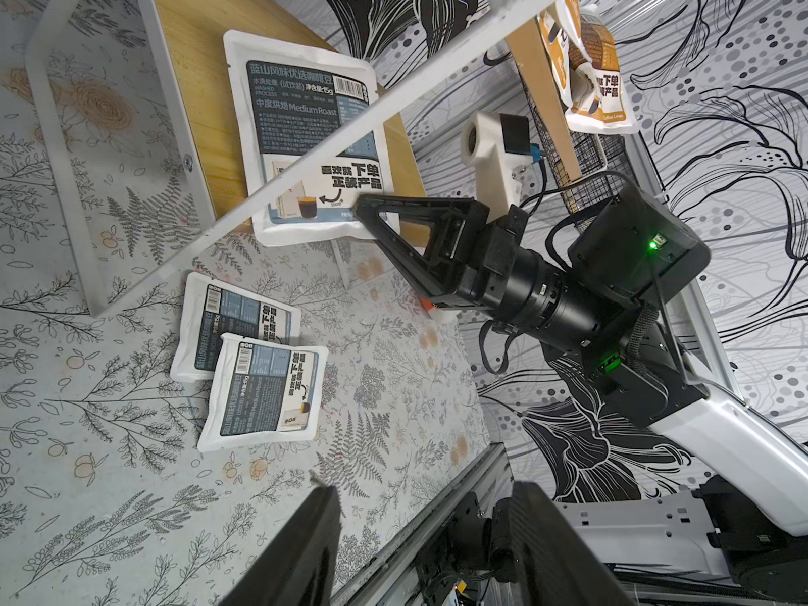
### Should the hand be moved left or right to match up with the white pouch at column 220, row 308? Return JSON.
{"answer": "left"}

